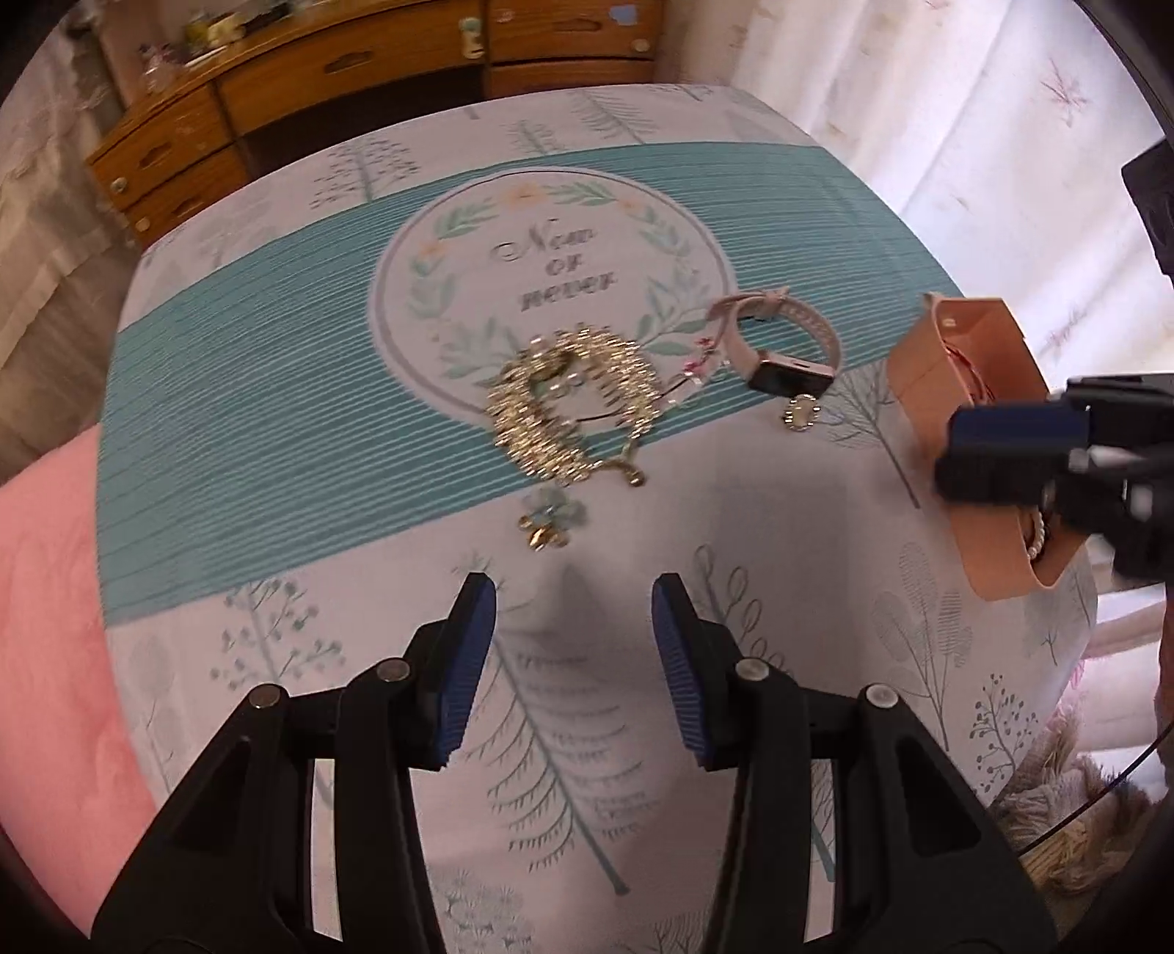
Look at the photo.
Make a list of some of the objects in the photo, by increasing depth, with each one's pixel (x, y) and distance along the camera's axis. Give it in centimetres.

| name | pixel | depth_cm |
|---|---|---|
| gold beaded bracelet | [544, 445] | 18.6 |
| pink smartwatch | [803, 382] | 19.4 |

